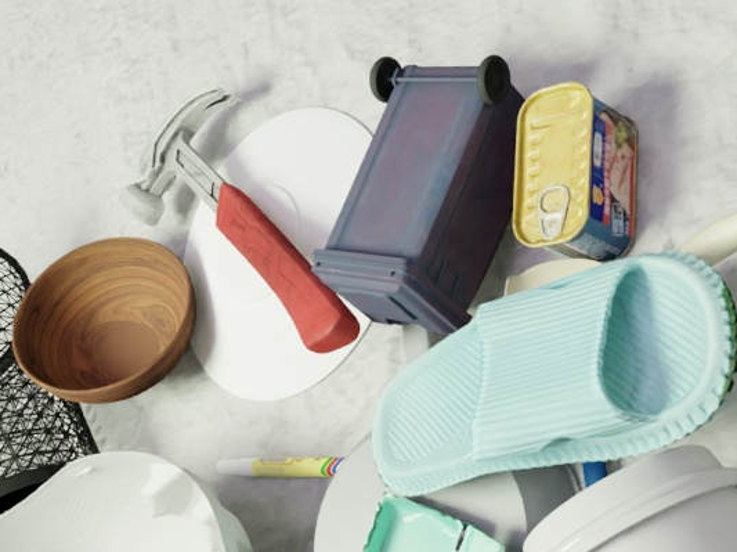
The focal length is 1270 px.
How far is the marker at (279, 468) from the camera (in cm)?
92.6
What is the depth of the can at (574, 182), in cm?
77.2
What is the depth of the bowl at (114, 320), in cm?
100.9
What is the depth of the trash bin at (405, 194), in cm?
80.7
